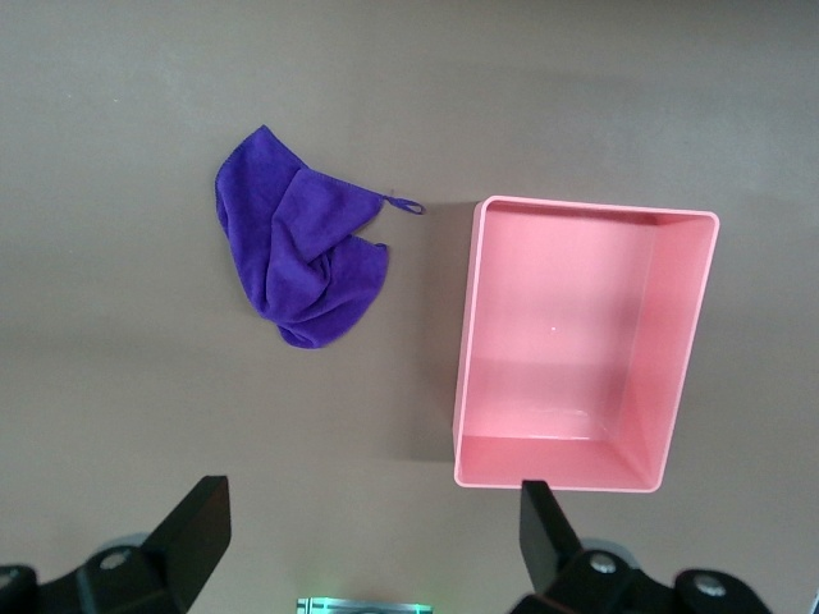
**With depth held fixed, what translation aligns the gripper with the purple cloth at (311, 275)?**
9.9 centimeters to the left; 5.1 centimeters up

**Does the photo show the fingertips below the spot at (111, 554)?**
no

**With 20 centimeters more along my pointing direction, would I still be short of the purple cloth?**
yes

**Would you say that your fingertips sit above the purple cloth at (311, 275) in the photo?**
no

